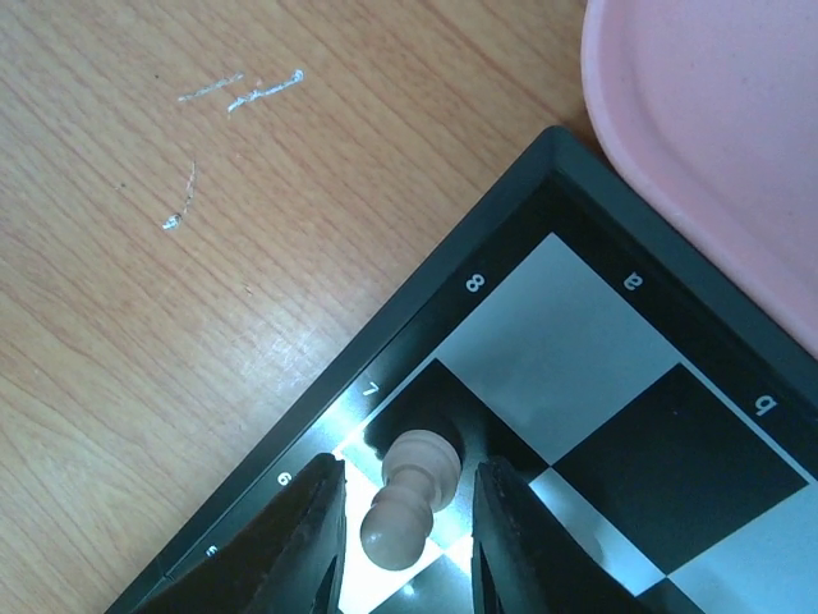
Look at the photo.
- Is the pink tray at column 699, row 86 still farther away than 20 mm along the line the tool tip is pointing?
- Yes
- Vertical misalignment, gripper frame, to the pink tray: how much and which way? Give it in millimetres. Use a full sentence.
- Aligning the fingers with the pink tray, as seen in the wrist camera, takes a vertical move of 69 mm up.
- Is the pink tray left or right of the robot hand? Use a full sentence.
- The pink tray is positioned to the gripper's right.
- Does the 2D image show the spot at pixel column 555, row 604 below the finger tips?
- Yes.
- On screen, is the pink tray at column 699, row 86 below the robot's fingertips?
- No.
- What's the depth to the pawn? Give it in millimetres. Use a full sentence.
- The z-distance from the camera to the pawn is 96 mm.
